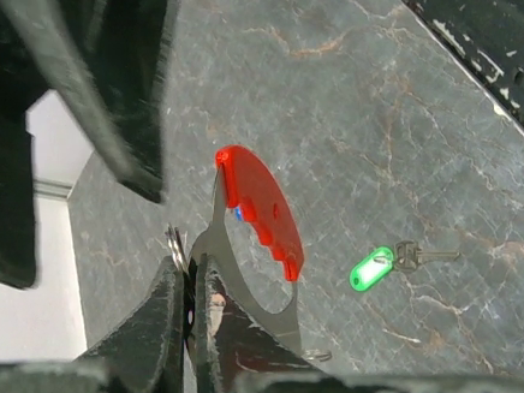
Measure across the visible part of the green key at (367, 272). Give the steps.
True size ≈ 4.6 cm
Edges: (352, 285), (393, 252)
Size in pixels = √((393 - 352)² + (285 - 252)²) = 53 px
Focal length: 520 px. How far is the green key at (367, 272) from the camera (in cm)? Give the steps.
Distance = focal length · true size / size in pixels = 520 · 4.6 / 53 = 45.1 cm
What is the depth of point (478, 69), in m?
0.386
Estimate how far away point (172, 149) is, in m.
0.747
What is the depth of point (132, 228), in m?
0.808
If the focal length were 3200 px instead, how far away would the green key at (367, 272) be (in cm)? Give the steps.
Distance = focal length · true size / size in pixels = 3200 · 4.6 / 53 = 277.7 cm
